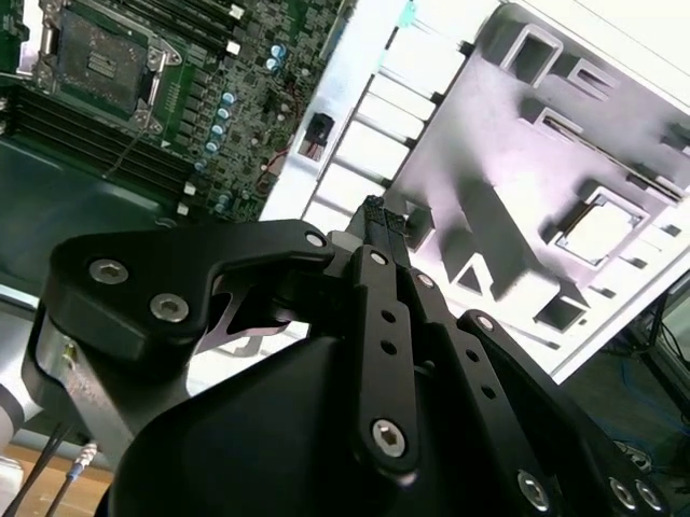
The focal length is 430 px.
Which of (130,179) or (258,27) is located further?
(130,179)

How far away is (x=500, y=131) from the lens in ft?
1.11

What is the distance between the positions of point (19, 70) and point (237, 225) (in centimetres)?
30.8

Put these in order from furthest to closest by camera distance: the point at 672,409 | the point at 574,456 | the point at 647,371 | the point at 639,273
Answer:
the point at 672,409, the point at 647,371, the point at 639,273, the point at 574,456

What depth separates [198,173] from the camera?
1.125 ft

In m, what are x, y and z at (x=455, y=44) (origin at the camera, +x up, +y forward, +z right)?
(0.155, 0.310, 0.082)

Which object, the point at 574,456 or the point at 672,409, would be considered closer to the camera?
the point at 574,456

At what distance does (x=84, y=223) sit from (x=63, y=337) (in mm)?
277

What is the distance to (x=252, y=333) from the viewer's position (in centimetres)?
10.7

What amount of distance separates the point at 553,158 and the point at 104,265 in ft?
1.17

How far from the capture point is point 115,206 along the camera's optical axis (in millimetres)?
343

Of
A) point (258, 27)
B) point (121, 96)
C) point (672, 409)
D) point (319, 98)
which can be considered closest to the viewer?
point (319, 98)

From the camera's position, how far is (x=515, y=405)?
10.2cm

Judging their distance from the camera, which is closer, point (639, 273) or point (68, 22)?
point (68, 22)

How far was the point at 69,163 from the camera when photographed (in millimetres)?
347

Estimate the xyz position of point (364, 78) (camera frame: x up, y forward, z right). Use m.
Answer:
(0.069, 0.166, 0.008)

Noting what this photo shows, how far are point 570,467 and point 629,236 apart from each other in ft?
1.21

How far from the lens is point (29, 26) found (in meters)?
0.29

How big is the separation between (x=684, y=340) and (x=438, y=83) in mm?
1474

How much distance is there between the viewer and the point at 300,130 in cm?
17.8

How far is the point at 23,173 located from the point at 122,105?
0.09 meters

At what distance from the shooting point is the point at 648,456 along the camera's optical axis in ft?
6.16

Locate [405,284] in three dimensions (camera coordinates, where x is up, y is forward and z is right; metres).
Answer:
(-0.008, 0.123, 0.018)
